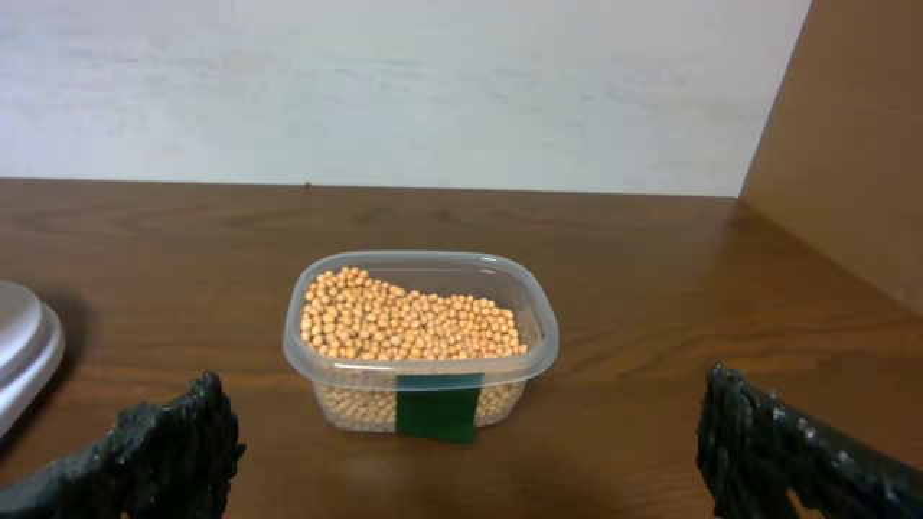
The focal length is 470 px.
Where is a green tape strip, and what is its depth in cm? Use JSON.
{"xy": [434, 411], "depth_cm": 26.7}
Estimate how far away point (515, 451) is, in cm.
28.4
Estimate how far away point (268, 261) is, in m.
0.438
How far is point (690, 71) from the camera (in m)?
0.600
